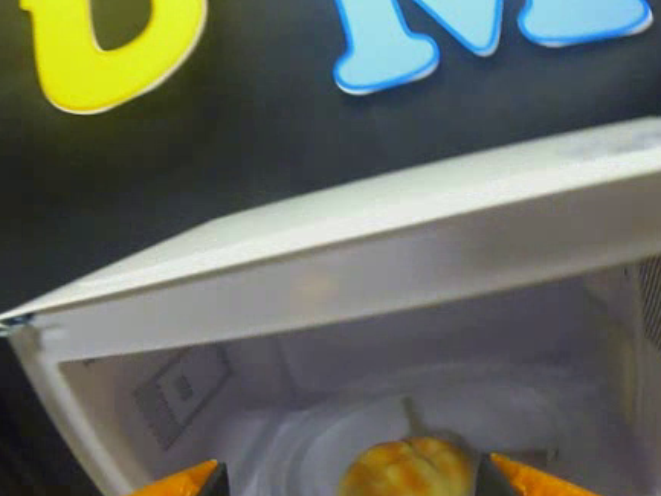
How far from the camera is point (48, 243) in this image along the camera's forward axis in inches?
23.71

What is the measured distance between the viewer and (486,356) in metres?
0.376

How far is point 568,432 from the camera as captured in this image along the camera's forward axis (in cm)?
26.4

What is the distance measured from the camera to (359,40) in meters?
0.487

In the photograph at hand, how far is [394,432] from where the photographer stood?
0.317 meters

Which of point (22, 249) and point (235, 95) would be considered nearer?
point (235, 95)

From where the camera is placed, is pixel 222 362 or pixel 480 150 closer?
pixel 222 362

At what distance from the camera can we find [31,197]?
597 mm

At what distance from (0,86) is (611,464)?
0.847 metres

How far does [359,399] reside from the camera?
0.372 m

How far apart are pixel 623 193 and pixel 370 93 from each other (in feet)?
1.398

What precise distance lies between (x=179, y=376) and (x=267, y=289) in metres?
0.218

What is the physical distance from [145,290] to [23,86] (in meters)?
0.638

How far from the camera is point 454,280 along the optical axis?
4.92 inches

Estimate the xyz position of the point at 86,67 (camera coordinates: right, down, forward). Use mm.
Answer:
(-317, -270, 555)

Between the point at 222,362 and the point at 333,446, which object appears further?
the point at 222,362

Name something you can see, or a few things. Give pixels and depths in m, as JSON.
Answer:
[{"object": "turntable", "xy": [309, 467], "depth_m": 0.302}]

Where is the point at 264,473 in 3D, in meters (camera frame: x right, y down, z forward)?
(-0.046, 0.174, 0.303)
